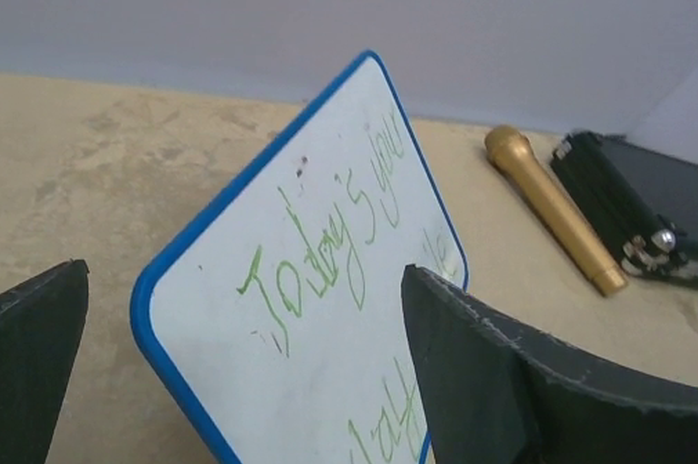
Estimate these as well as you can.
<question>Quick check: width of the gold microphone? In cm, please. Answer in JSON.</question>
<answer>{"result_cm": 3.6}</answer>
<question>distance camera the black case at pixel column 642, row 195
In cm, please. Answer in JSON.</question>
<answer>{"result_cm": 60.9}</answer>
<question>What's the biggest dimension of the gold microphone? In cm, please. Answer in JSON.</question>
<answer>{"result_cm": 22.9}</answer>
